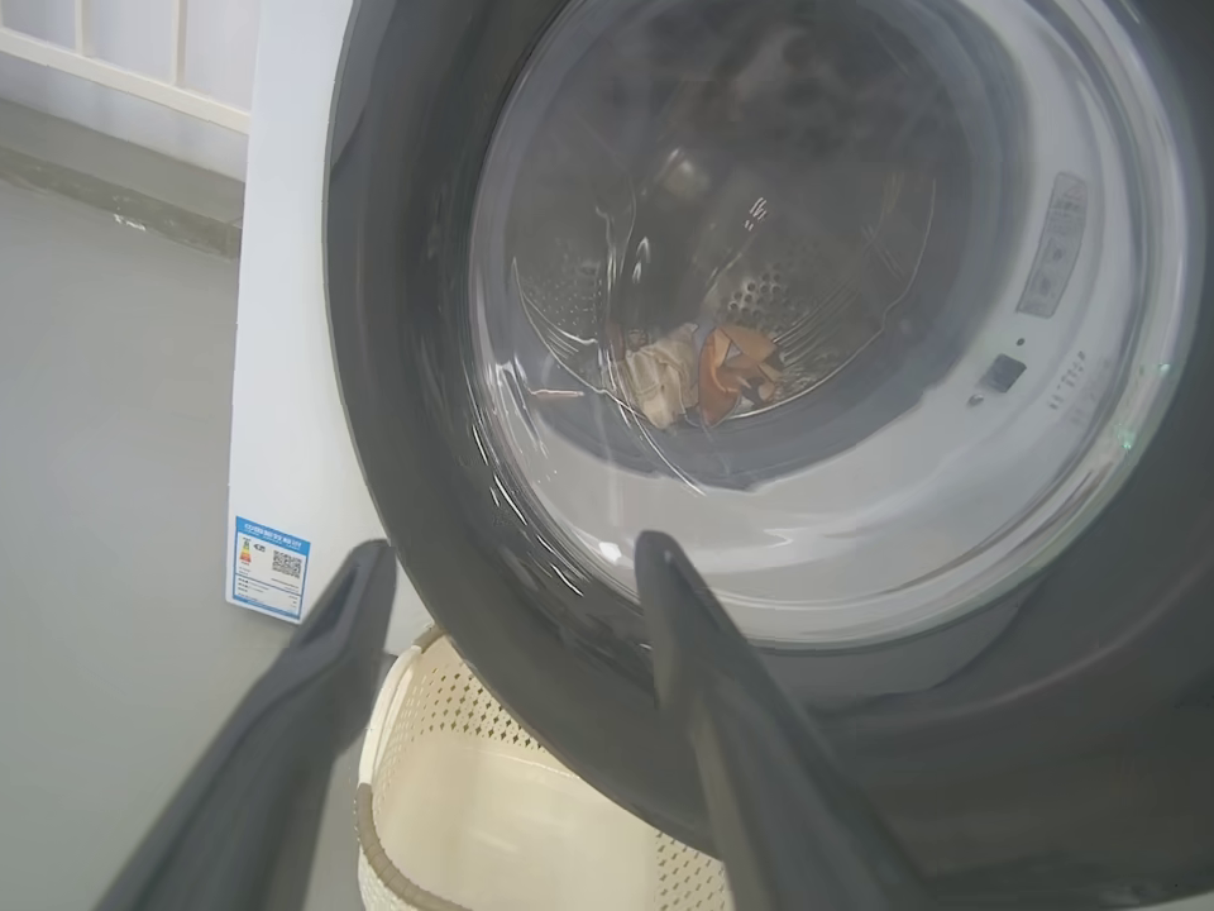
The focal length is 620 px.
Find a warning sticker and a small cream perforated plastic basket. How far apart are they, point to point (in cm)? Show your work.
Warning sticker: pixel (271, 552), depth ≈ 53.5 cm
Small cream perforated plastic basket: pixel (490, 836), depth ≈ 51.7 cm
Gap across the image ≈ 30.7 cm
Depth gap = 53.5 − 51.7 = 1.8 cm
Distance = √(gap across the image² + depth gap²) = √(30.7² + 1.8²) = 30.8 cm
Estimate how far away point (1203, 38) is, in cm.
24.8
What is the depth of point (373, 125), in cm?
31.2
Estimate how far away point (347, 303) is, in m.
0.363
